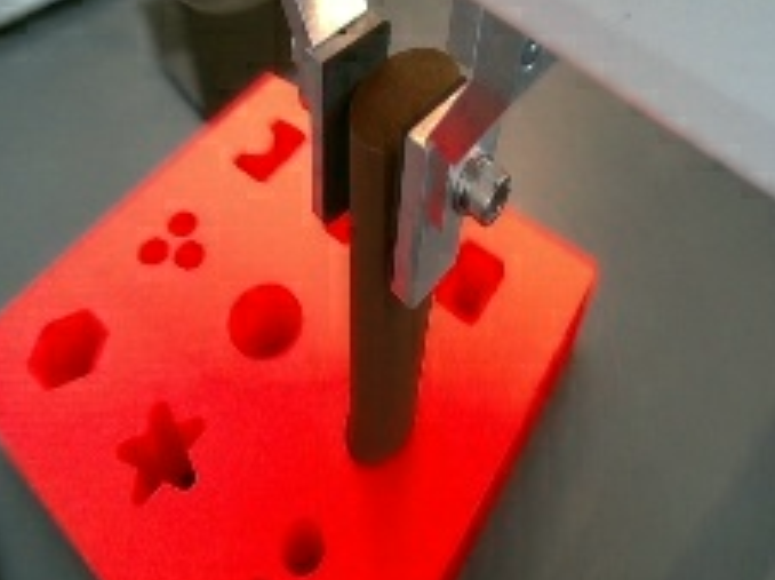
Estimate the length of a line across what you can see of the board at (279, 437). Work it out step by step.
Actual size ≈ 23.6 cm
Edge pixels: (24, 295), (467, 542)
Size in the image = √((467 − 24)² + (542 − 295)²) = 507 px
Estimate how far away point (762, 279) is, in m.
0.325
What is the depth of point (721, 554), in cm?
24.8
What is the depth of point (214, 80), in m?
0.406
